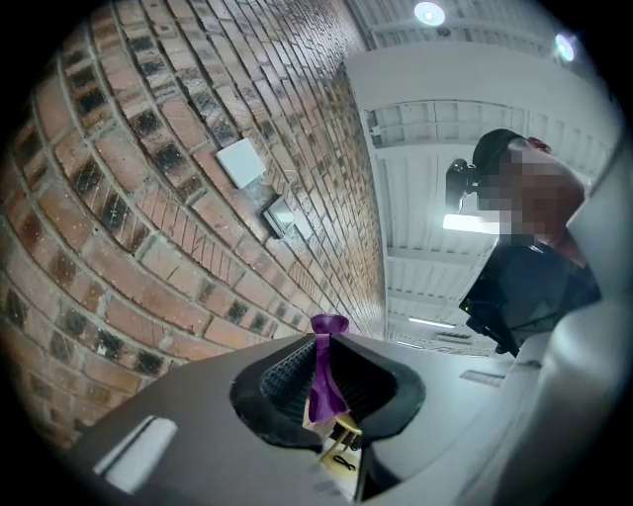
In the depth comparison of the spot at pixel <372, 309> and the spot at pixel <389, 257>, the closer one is the spot at pixel <372, 309>.
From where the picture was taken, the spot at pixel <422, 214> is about 1.55 metres away.
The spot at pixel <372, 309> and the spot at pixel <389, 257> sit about 0.95 metres from each other.
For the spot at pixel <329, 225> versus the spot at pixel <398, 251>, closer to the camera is the spot at pixel <329, 225>.
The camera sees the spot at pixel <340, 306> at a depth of 0.80 metres.
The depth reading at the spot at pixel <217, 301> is 0.26 metres.
